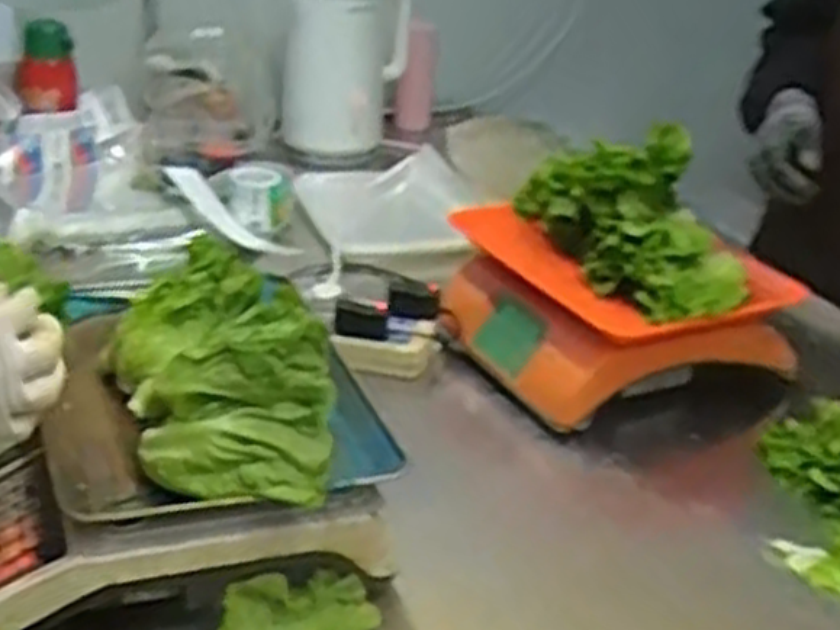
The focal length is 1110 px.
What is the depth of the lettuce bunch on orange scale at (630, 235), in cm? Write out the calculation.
Opposite edges: (595, 141), (669, 322)
Actual span ≈ 18.1 cm
Span in the image = √((669 - 595)² + (322 - 141)²) = 196 px
Distance from the camera = focal length × actual span / span in the image = 1110 × 18.1 / 196 = 102.5 cm
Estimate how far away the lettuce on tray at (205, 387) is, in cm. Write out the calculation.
Opposite edges: (209, 234), (209, 499)
Actual span ≈ 18.3 cm
Span in the image = 499 - 234 = 265 px
Distance from the camera = focal length × actual span / span in the image = 1110 × 18.3 / 265 = 76.7 cm
